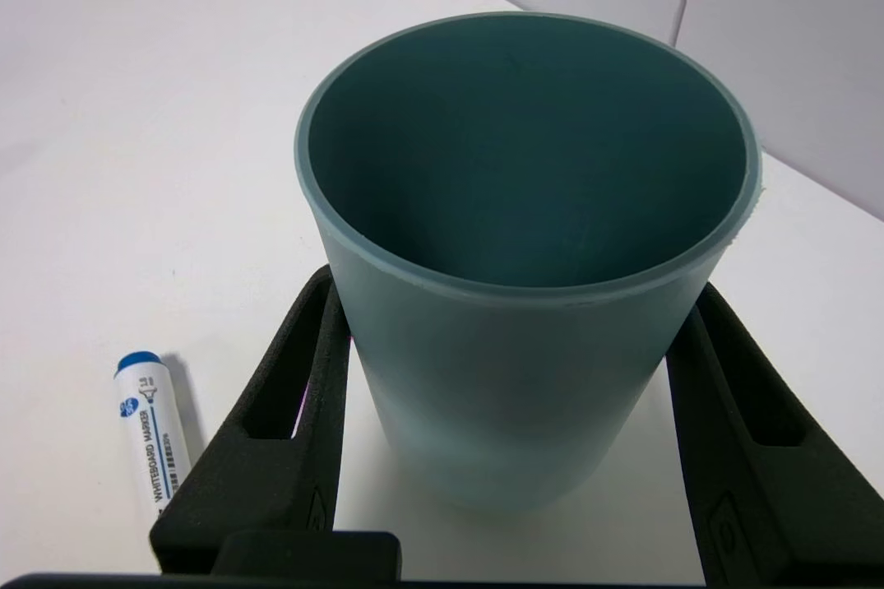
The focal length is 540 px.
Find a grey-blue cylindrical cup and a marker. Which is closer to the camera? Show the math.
Grey-blue cylindrical cup: at (529, 155), depth ≈ 12.8 cm
Marker: at (149, 414), depth ≈ 16.6 cm
Compare the depths: 12.8 < 16.6
Answer: grey-blue cylindrical cup
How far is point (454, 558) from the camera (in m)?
0.151
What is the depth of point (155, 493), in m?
0.154
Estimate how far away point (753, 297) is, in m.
0.205
